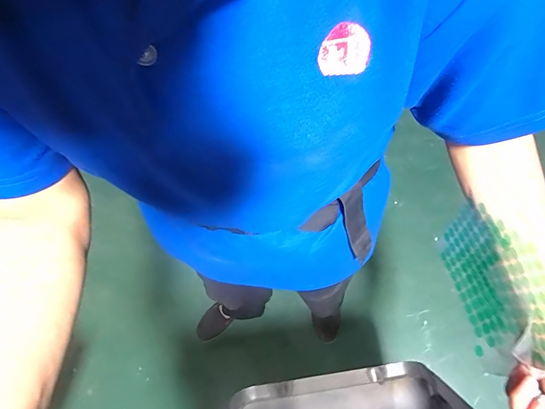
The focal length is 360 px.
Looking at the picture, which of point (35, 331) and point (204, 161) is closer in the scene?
point (204, 161)

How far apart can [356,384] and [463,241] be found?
0.387 m

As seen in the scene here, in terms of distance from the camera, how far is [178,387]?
125.4 cm

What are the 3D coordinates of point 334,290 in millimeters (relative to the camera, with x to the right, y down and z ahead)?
(107, 147, 612)

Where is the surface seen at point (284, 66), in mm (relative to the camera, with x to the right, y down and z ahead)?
(7, -76, 201)

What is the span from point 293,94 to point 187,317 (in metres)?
1.262

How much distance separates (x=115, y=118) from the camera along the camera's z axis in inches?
8.67

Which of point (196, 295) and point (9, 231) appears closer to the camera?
point (9, 231)

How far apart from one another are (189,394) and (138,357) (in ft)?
0.709

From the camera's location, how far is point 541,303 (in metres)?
0.273

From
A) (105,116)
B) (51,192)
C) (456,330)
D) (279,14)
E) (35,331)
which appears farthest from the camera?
(456,330)

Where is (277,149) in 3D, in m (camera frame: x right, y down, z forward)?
(0.004, -0.037, 0.241)

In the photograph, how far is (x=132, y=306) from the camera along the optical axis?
1.342 metres

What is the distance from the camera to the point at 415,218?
1310 mm

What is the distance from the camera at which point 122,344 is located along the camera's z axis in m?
1.292

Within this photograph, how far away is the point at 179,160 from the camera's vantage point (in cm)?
25.0

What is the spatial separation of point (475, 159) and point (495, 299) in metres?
0.143

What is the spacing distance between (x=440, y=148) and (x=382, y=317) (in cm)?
67.5

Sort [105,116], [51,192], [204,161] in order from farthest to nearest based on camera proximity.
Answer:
[51,192], [204,161], [105,116]

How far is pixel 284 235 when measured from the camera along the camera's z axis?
37.9cm

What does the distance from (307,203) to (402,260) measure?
1067 mm

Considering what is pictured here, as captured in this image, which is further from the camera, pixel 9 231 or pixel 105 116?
pixel 9 231

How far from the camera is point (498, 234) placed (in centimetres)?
30.7
